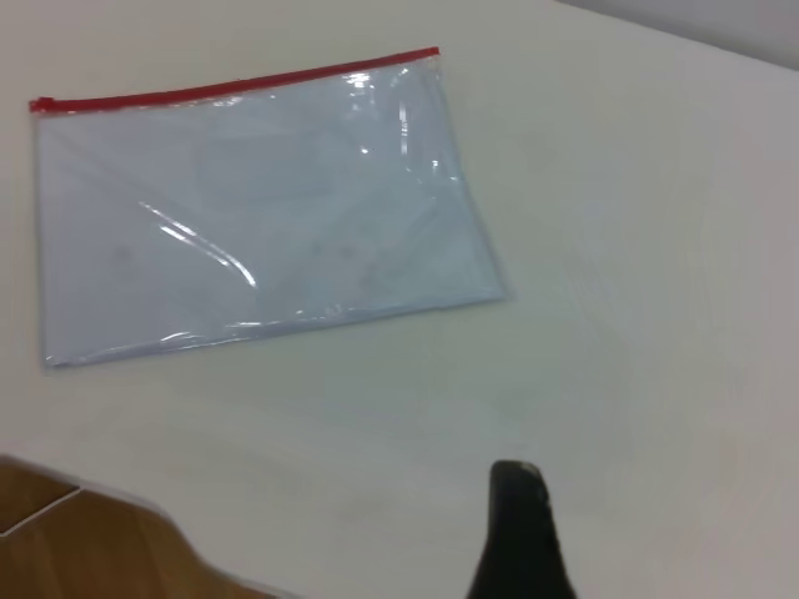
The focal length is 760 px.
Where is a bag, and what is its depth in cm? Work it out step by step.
Location: (251, 225)
Opposite edges: (39, 234), (464, 179)
Span in pixels = √((464 − 39)² + (234 − 179)²) = 429 px
True span ≈ 31.2 cm
Distance from the camera = focal length × true span / span in pixels = 760 × 31.2 / 429 = 55.3 cm
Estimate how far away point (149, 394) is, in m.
0.485
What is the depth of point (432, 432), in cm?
49.0
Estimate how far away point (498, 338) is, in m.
0.530
